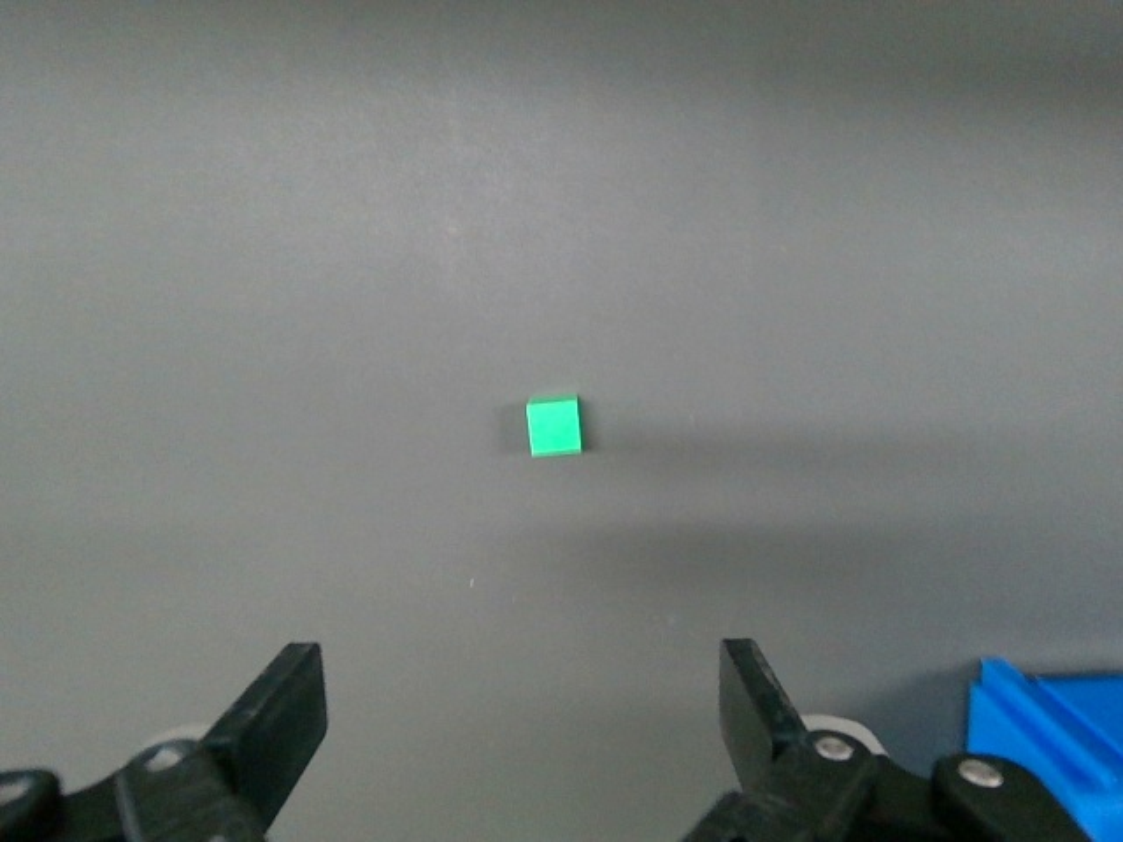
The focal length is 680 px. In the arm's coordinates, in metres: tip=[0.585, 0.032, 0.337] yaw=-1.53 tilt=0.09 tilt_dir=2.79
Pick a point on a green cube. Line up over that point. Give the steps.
Green cube: at (551, 416)
Where the gripper would land: (569, 435)
Offset right in the image ≈ -0.012 m
Offset up in the image ≈ 0.014 m
Image right, in the arm's axes = (cos(yaw), sin(yaw)) = (cos(-1.53), sin(-1.53)) = (0.041, -0.999)
Image up, in the arm's axes = (-sin(yaw), cos(yaw)) = (0.999, 0.041)
Move = offset right × image right + offset up × image up = -0.012 × (0.041, -0.999) + 0.014 × (0.999, 0.041) = (0.013, 0.013) m
Goal = tip + move = (0.585, 0.032) + (0.013, 0.013) = (0.598, 0.045) m
Distance to move = √(0.013² + 0.013²) = 0.018 m
Lined up already (within 0.02 m)? 0.018 < 0.02, so yes
